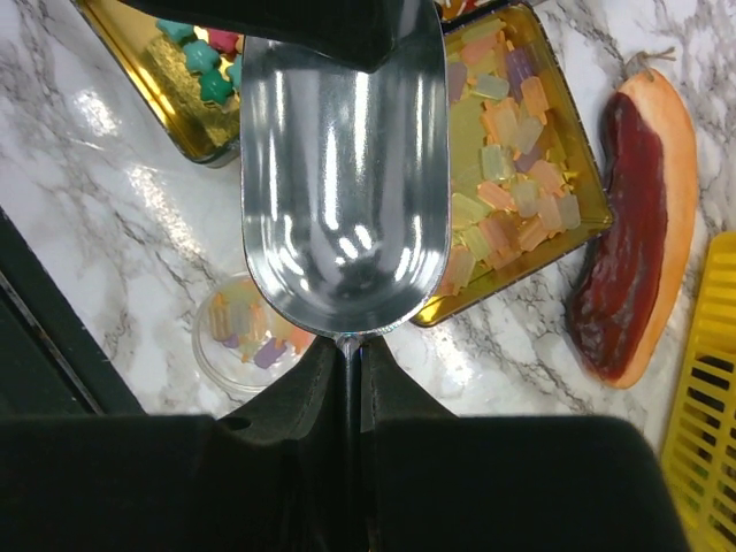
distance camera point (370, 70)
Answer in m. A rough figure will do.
0.13 metres
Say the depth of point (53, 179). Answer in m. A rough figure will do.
0.32 metres
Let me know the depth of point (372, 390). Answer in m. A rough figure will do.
0.09 metres
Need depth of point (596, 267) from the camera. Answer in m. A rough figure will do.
0.36 metres
